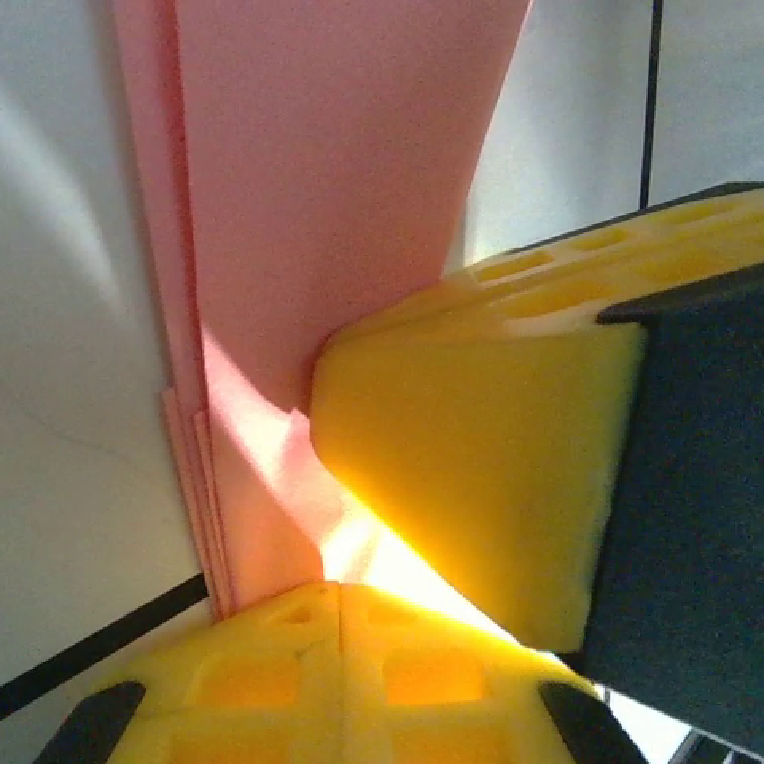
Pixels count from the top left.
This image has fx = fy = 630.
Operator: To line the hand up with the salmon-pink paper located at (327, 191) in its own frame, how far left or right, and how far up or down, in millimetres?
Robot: 1 left, 60 up
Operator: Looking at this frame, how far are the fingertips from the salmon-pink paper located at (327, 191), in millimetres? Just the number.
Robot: 60
